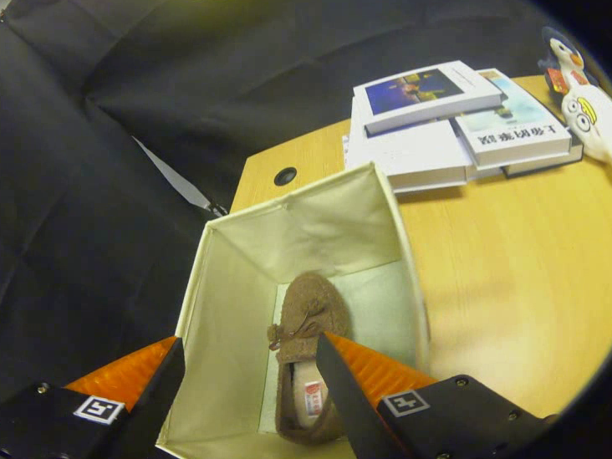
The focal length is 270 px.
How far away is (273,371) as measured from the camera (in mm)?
313

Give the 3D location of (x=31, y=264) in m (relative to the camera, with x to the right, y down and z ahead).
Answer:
(-0.620, 0.094, 0.387)

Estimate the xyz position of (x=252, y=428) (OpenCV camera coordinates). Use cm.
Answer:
(-4.8, 28.4, 25.0)

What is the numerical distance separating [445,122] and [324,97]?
14.31 inches

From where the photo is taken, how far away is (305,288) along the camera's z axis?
32.1 centimetres

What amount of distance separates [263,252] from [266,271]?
49 millimetres

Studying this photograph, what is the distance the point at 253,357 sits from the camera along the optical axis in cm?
29.7

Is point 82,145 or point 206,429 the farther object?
point 82,145

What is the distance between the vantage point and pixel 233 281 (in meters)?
0.298

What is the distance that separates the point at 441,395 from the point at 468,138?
1.121 ft

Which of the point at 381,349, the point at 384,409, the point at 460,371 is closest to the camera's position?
the point at 384,409

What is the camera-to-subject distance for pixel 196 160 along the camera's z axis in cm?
81.1

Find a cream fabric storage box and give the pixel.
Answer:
[242, 273]

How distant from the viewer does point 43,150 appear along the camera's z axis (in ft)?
1.437

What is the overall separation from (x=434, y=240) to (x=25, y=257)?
80.0 cm

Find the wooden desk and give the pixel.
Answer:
[509,273]

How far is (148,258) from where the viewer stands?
70.5cm

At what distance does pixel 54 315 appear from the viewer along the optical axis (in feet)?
1.360

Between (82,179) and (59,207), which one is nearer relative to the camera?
(59,207)
